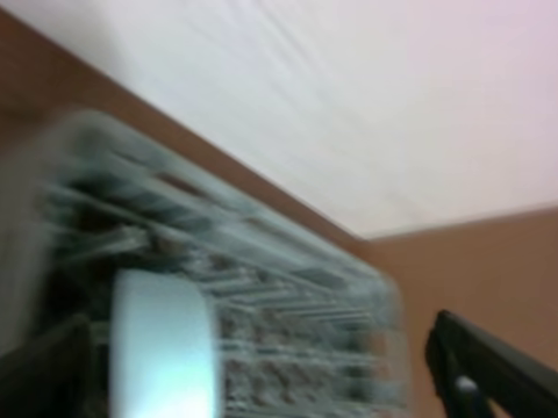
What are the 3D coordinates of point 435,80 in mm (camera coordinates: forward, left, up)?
(351, -142, 117)

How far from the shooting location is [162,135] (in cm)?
37.3

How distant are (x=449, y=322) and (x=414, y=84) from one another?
31.2cm

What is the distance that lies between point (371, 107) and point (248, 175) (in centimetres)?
17.4

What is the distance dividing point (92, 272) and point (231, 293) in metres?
0.148

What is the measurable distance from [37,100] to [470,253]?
2.108 feet

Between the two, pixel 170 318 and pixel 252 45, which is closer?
pixel 170 318

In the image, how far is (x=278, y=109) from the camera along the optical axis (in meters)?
0.379

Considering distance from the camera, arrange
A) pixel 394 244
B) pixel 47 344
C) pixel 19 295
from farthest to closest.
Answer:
pixel 394 244 → pixel 19 295 → pixel 47 344

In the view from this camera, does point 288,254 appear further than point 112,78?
Yes

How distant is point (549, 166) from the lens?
1.617ft

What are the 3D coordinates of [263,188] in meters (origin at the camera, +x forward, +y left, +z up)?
(0.501, 0.022, 0.027)

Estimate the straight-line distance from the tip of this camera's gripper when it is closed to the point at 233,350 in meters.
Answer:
0.291

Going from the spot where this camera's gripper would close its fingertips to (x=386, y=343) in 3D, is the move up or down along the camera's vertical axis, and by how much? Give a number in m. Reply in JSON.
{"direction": "down", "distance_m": 0.142}

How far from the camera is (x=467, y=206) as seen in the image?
59.7 cm

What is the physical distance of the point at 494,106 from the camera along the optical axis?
0.387 m

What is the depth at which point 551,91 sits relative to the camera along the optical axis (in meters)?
0.371

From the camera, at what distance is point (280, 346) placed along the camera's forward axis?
0.417 metres

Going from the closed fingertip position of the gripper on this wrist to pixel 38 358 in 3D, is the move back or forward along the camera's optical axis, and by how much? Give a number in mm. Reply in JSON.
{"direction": "back", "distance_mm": 26}

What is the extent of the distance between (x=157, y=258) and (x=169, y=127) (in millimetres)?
143

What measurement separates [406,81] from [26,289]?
335 mm

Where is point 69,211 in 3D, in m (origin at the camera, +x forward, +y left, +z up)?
(0.262, 0.151, -0.002)

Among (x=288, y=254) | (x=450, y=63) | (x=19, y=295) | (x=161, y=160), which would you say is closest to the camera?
(x=19, y=295)

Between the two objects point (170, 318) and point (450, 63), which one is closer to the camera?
point (170, 318)

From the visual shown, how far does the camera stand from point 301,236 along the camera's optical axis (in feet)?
1.211

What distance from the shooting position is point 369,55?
1.051 feet

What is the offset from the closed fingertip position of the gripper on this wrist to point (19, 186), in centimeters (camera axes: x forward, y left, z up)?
(10.9, 14.1, 4.7)
